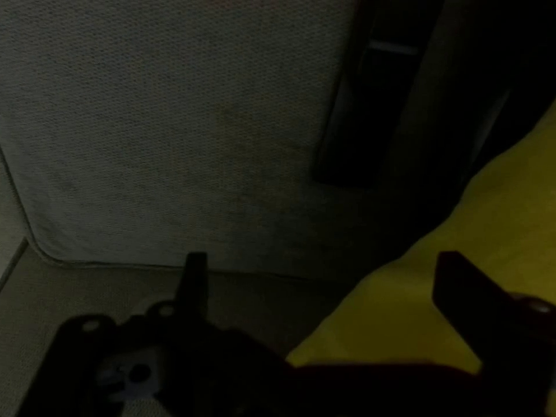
**Guess how far the remote located at (364, 115) is from the lens. Tell me briefly.**
I'd say 0.322 m.

**Give me the depth of the surface at (113, 234). Tell me briefly.**
The camera is 0.411 m from the surface at (113, 234).

**What's the depth to the surface at (368, 231)? Tell me briefly.**
About 0.412 m.

**Check whether the surface at (352, 270) lies at a greater depth than the surface at (234, 117).**
Yep.

**Depth estimate for the surface at (300, 180), please. Tell me briefly.**
It's roughly 0.368 m from the lens.

**Looking at this photo, what's the depth of the surface at (112, 77)? Tell me briefly.**
Close to 0.304 m.

